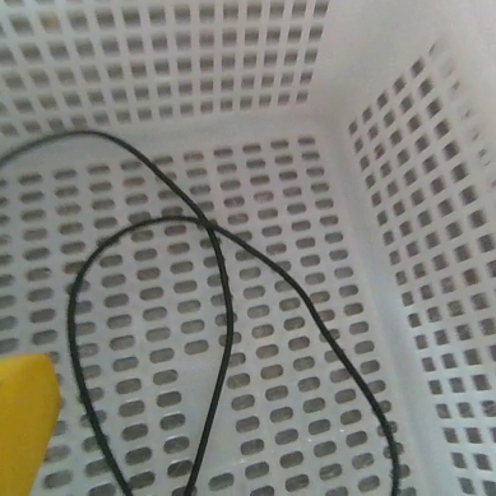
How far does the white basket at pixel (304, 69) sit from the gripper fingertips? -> About 189 mm.
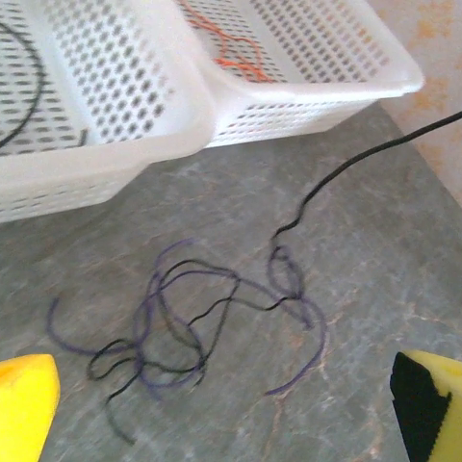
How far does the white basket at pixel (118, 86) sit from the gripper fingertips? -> About 228 mm.
